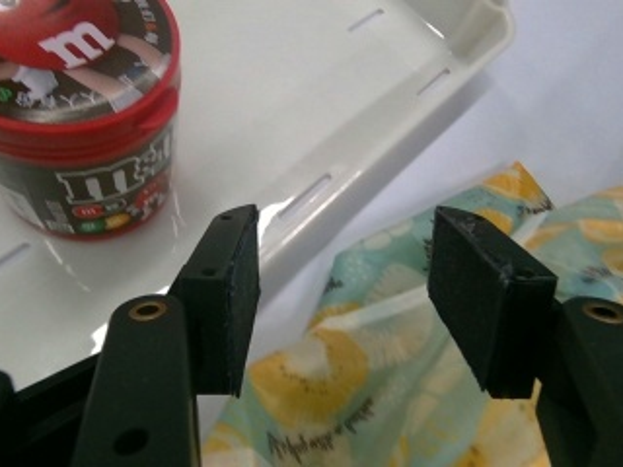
Operator: I need to know which of the point at (269, 380) and the tray at pixel (435, 67) is farther from the camera.
Robot: tray at pixel (435, 67)
Operator: How far into the scene is the tub at pixel (61, 107), counting from the camera? Report lengths in cm. Leave out the unit.
Robot: 10.1
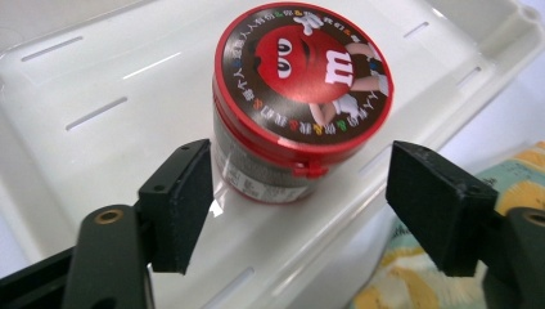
Operator: I need to know which of the white plastic tray at pixel (84, 129) and the red printed lid at pixel (298, 97) is farther from the camera.
Robot: white plastic tray
Operator: How far into the scene is the point at (97, 186), counting from the camera? Report lengths in cm. Leave out the unit.
Robot: 14.5
